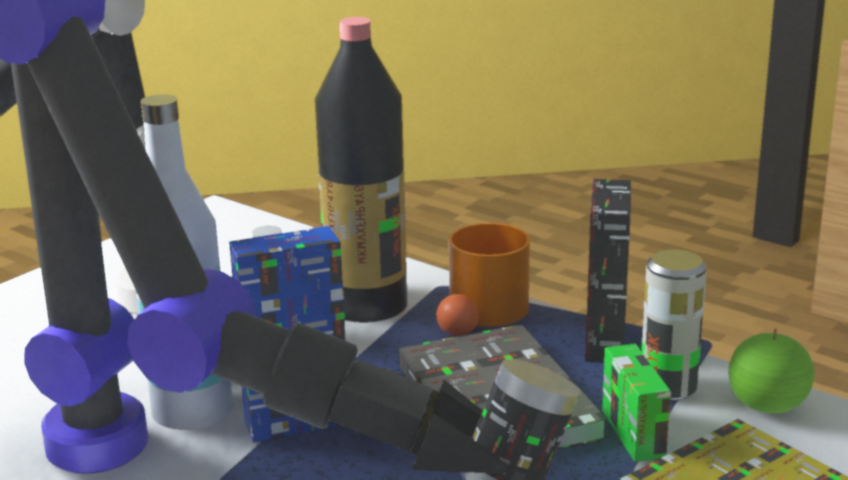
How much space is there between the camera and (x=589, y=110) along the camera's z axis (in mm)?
3584

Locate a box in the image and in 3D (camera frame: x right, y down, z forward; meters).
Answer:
[607,266], at (0.174, 0.025, 1.231)

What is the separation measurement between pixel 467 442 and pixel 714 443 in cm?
28.7

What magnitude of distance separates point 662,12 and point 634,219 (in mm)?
592

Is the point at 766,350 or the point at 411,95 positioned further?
the point at 411,95

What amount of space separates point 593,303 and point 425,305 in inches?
8.57

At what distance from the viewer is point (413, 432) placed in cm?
94.1

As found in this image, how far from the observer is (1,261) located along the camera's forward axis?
3172mm

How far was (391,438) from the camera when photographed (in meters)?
0.943

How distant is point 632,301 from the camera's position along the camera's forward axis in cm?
291.1

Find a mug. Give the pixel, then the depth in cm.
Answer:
[491, 274], 132.5 cm

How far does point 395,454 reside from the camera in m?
1.136

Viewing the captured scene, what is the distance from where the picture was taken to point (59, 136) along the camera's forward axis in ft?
3.318

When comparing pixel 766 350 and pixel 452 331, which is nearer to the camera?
pixel 766 350

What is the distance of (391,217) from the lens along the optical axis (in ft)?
4.358

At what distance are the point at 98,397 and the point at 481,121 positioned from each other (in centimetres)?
252.4

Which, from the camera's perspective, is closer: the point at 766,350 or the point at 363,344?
the point at 766,350

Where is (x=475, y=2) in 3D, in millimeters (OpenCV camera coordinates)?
(135, -624, 3418)

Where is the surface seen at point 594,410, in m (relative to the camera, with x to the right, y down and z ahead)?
(0.151, 0.151, 1.156)
